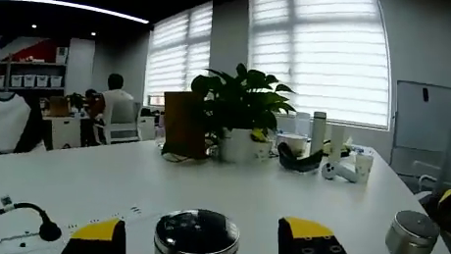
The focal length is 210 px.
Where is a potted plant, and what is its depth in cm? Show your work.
Position in the image: (241, 103)
Edges: (205, 123), (283, 96)
Size in the image = sqrt((283 - 205)^2 + (123 - 96)^2) = 83 px
Actual size: about 29.9 cm
Depth = focal length * actual size / size in the image = 210 * 29.9 / 83 = 75.7 cm
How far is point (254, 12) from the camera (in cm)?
234.8
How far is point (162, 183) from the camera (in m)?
0.493
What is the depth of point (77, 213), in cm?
29.5
